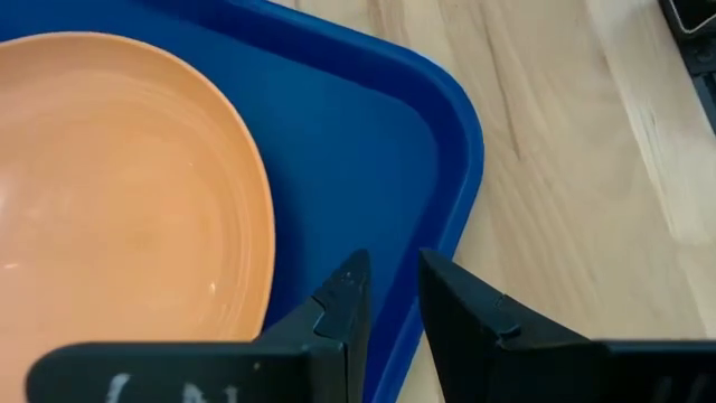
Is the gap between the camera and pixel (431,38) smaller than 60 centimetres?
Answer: Yes.
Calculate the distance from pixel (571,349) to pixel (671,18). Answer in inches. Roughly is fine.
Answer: 11 inches.
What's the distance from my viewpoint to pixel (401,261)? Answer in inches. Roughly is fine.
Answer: 8 inches.
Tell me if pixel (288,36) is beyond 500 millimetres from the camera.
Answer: No.
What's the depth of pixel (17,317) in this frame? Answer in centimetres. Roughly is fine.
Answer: 19 centimetres.
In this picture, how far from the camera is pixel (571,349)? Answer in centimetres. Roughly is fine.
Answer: 4 centimetres.
